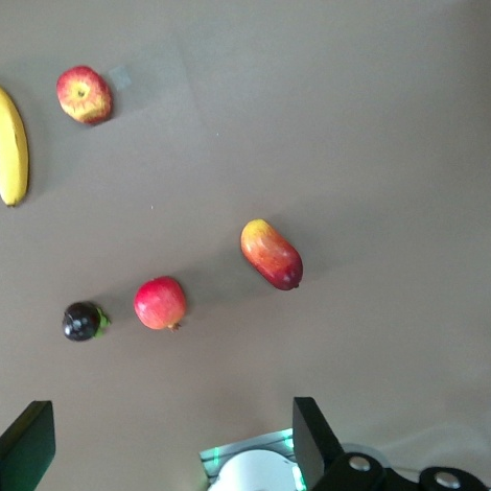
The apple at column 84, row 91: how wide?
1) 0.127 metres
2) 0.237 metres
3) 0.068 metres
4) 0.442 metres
3)
